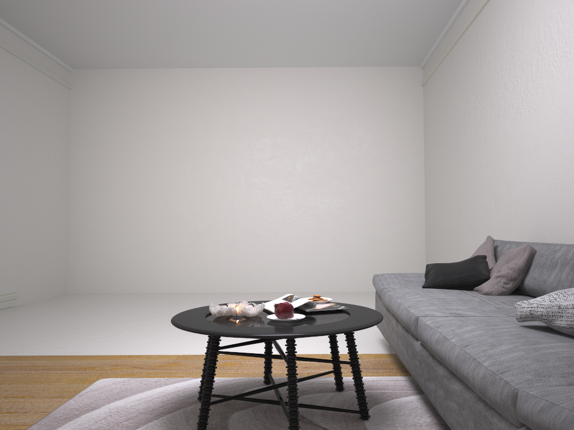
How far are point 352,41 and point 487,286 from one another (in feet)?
13.9

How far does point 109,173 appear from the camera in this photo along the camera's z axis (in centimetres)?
709

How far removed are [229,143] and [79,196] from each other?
2266 mm

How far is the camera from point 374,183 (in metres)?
7.06

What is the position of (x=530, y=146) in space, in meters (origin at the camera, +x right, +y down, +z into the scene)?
(1.66, -0.51, 3.68)

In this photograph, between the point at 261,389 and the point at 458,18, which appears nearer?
the point at 261,389

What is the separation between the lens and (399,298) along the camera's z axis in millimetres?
2880

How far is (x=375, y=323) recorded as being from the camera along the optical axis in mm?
2028

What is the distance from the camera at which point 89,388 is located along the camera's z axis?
2565 millimetres

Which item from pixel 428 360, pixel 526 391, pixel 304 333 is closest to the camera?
pixel 526 391

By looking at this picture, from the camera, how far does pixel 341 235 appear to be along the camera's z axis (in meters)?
7.04

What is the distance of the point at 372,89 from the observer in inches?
280

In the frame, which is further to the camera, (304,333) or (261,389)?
(261,389)

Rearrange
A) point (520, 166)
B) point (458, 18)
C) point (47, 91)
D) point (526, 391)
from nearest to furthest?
point (526, 391)
point (520, 166)
point (458, 18)
point (47, 91)

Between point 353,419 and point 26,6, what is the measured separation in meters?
5.34

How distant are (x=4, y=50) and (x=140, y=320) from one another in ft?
11.5

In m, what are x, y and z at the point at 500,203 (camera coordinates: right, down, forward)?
(1.66, -0.10, 4.27)

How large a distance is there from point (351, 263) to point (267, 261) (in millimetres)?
1182

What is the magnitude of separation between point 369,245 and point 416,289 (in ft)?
13.1

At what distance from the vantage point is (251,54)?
6.59 meters

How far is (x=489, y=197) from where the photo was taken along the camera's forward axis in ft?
14.9

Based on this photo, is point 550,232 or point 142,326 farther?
point 142,326

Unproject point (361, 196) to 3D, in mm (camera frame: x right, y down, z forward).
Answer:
(781, -275, 7057)
